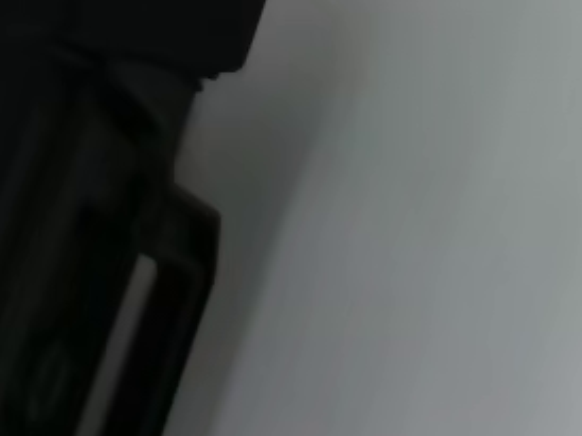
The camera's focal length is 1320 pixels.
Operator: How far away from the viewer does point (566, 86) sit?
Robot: Depth: 0.395m.
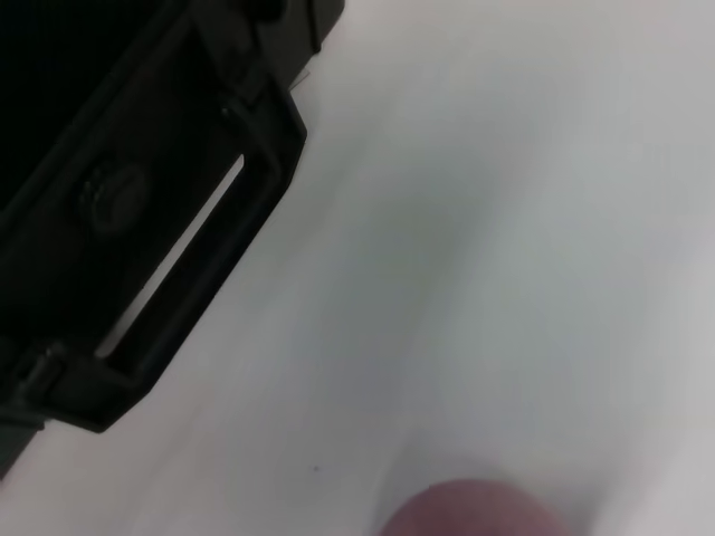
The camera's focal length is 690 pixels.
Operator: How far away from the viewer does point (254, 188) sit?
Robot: Depth: 0.223m.
